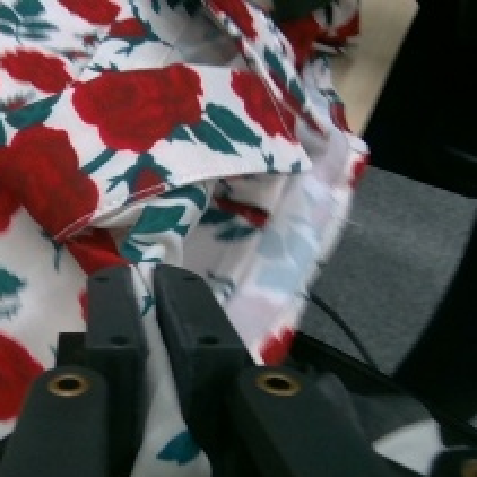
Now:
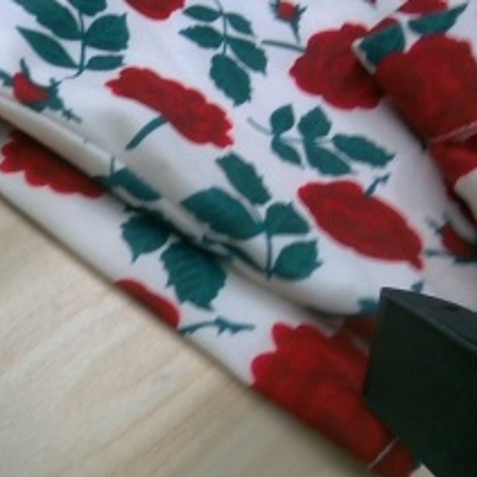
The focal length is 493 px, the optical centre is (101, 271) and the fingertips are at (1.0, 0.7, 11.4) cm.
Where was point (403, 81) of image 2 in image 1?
[12, 177]
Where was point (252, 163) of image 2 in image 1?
out of view
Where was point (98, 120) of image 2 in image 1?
out of view
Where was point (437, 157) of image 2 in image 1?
[78, 256]
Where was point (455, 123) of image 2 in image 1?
[64, 219]
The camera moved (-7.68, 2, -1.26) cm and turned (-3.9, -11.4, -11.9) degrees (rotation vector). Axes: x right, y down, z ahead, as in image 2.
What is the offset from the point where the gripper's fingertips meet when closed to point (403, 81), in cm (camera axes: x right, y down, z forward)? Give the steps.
In image 1: (12, 177)
Lens distortion: small
Without the rotation = (12, 177) rotated by (3.9, 11.4, 11.9) degrees = (135, 137)
Shift in x = 135 - 403 = -268 px
Pixels from centre = 135 - 101 = 34 px
Depth = (focal length * move right - pixels from centre * move ahead) / shift = (493 * (-7.68) - 34 * (-1.26)) / (-268) = (-3786.24 - (-42.84)) / (-268) = -3743.4 / (-268) = 14.0 cm
Right of the camera ≈ 8.7 cm
Down from the camera ≈ -5.5 cm
Offset = (right, down, depth) - fingertips = (8.7, -5.5, 14.0) - (1.0, 0.7, 11.4) = (7.7, -6.2, 2.6) cm
Is that point where the fingertips would close? no
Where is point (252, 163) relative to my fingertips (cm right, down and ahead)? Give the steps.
In image 1: out of view, so can't triangulate
Depth by eye ≈ 12.8 cm
Right of the camera = (x - centre x) * depth / focal length = (252 - 101) * 12.8 / 493 = 3.9 cm
Down from the camera = (y - centre y) * depth / focal length = (163 - 271) * 12.8 / 493 = -2.8 cm
Offset = (right, down, depth) - fingertips = (3.9, -2.8, 12.8) - (1.0, 0.7, 11.4) = (2.9, -3.5, 1.4) cm
Is that point where the fingertips would close? no
